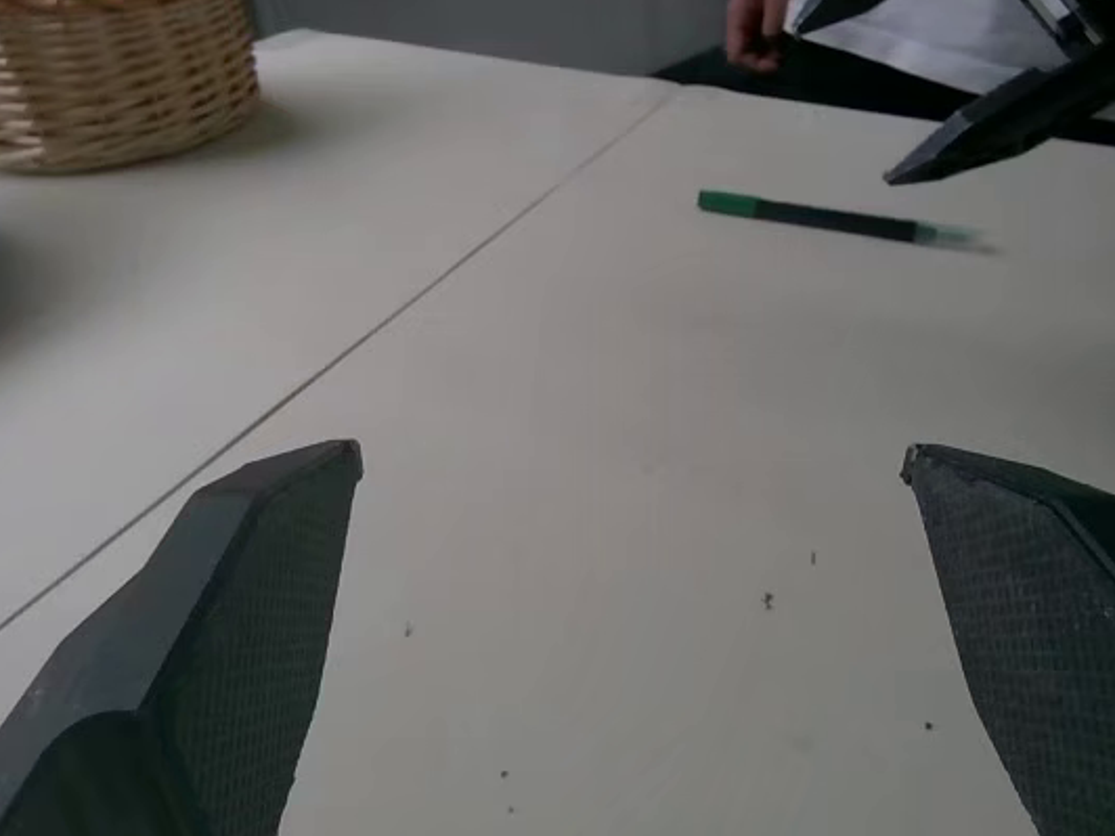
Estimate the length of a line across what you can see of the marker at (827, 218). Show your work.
Actual span ≈ 14.5 cm
Edges: (696, 198), (996, 245)
Span in pixels = √((996 - 696)² + (245 - 198)²) = 304 px
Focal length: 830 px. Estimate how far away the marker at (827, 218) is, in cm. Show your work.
Distance = focal length × actual span / span in pixels = 830 × 14.5 / 304 = 39.6 cm
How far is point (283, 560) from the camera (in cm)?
7.8
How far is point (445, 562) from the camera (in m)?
0.23
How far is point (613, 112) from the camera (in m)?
0.55
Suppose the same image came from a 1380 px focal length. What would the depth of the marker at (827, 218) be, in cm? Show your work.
Distance = focal length × actual span / span in pixels = 1380 × 14.5 / 304 = 65.8 cm
